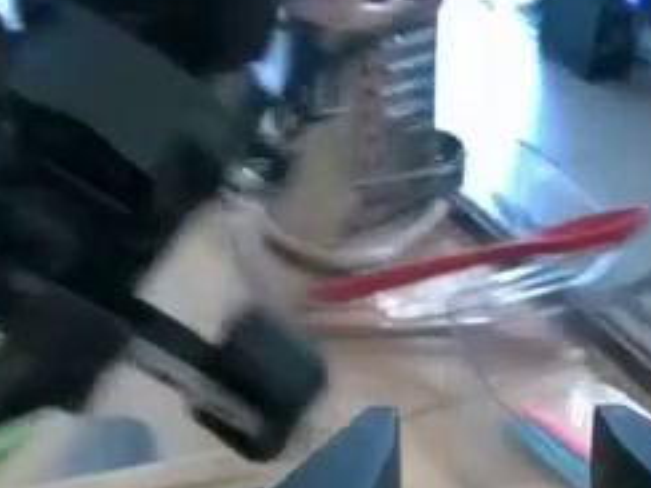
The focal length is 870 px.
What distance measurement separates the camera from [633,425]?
0.094 m

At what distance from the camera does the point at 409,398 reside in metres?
0.562

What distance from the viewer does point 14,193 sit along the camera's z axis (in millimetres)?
271

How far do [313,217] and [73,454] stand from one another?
0.255 m

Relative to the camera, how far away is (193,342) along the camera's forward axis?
28.2cm

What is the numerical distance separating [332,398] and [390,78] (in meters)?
0.232

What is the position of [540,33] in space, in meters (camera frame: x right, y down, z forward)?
(0.971, -0.945, 3.882)

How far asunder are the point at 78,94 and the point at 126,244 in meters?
0.050

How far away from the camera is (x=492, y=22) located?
165.69 inches

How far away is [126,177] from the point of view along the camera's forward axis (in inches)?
10.28

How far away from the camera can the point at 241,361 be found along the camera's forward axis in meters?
0.270

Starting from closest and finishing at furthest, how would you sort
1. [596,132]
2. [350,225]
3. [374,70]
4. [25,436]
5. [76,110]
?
[76,110]
[25,436]
[374,70]
[350,225]
[596,132]

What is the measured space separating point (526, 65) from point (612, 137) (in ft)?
2.428

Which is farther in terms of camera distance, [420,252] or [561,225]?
[420,252]

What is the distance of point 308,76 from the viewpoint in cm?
61.7

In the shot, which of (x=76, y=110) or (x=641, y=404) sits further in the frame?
(x=641, y=404)

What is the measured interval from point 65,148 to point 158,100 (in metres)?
0.033

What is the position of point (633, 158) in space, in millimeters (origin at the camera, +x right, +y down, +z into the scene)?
(1102, -306, 3018)

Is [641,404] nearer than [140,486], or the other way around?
[140,486]

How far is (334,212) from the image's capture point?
0.660 meters

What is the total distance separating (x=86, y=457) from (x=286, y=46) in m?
0.305

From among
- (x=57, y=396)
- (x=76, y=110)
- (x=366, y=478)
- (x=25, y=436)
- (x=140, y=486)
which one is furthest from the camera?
(x=25, y=436)

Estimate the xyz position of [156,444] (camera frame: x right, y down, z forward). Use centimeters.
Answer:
(-9.6, 11.6, 50.9)
